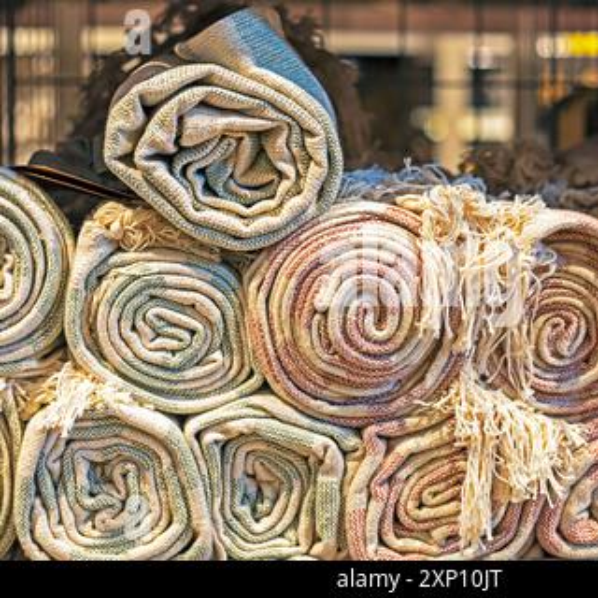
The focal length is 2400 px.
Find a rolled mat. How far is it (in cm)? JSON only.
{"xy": [228, 135], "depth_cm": 128.9}
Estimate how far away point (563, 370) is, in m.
1.334
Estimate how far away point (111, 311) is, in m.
1.301
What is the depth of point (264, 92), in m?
1.284
